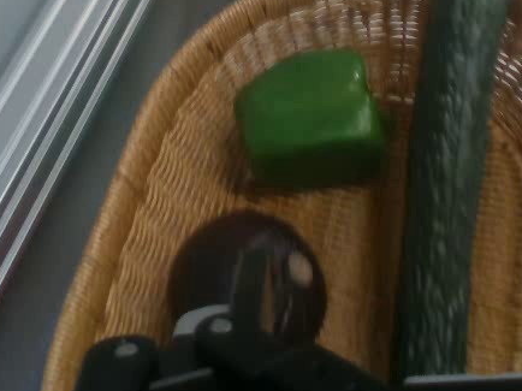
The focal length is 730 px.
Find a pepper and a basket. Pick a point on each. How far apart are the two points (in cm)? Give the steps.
Pepper: at (312, 119), depth ~ 39.5 cm
Basket: at (187, 81), depth ~ 42.5 cm
Difference in the image plane ~ 7.6 cm
Depth difference = 42.5 - 39.5 = 3.0 cm
Straight-line distance = sqrt(difference in the image plane**2 + depth difference**2) = sqrt(7.6**2 + 3.0**2) = 8.2 cm
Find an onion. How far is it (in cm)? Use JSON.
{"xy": [211, 266], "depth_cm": 35.3}
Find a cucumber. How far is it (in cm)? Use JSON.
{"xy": [456, 153], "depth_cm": 35.3}
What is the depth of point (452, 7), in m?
0.365
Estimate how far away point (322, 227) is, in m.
0.428
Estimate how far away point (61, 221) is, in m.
0.667
